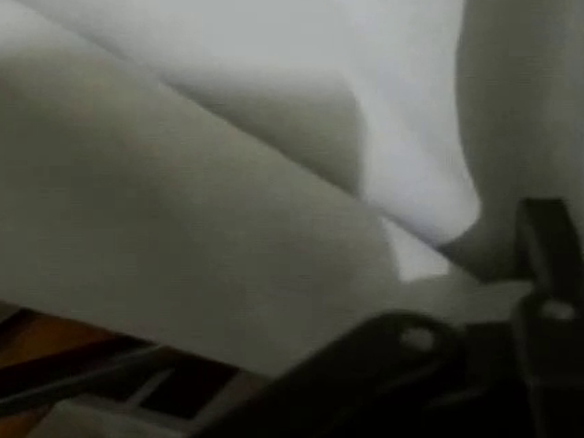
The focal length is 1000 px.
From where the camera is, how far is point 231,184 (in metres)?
0.16

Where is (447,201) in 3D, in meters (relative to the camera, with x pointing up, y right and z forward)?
(0.003, 0.027, 0.175)

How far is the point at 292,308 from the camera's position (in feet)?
0.55

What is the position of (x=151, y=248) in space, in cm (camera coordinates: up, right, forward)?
(-0.5, -2.3, 17.0)

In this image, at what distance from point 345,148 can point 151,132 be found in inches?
1.30

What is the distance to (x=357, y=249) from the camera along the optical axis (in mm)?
160

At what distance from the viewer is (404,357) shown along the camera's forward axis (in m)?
0.12

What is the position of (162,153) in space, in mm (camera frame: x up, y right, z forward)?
(10, -20, 162)

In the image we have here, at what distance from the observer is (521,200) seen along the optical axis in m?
0.16

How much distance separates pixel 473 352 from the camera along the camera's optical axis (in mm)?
126

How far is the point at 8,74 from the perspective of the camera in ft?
0.53

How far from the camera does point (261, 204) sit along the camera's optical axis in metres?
0.16

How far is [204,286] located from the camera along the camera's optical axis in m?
0.17
